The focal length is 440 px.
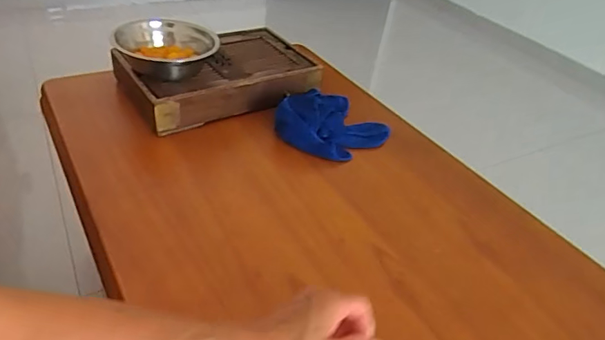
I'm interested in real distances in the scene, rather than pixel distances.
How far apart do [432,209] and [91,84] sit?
0.64 meters

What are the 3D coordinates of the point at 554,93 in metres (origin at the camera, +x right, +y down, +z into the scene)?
(0.965, -0.293, 1.702)

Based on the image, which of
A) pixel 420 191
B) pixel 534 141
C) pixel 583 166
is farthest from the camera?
pixel 534 141

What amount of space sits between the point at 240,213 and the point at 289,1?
2179 mm

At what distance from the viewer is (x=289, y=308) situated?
351 mm

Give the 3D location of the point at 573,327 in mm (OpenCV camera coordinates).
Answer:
(300, 174, 491)

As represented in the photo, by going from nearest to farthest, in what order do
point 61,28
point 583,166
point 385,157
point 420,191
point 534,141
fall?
point 420,191 < point 385,157 < point 583,166 < point 534,141 < point 61,28

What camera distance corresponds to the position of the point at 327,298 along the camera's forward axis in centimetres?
34.9

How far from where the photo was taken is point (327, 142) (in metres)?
0.70

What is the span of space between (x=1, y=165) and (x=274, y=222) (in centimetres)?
153.6

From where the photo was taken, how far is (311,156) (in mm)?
714

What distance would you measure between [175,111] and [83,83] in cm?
23.7

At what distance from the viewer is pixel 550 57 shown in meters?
1.71

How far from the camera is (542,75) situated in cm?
173.6

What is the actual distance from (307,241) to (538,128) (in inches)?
60.40

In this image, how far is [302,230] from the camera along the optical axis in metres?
0.58

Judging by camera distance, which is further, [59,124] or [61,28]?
[61,28]

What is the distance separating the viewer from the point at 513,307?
1.653 ft

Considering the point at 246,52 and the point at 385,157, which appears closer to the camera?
the point at 385,157

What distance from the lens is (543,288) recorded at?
52.5 centimetres

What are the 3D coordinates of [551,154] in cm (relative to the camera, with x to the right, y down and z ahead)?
(81.1, -5.1, 144.5)

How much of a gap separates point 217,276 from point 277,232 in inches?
3.74

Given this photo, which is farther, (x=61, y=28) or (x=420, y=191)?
(x=61, y=28)
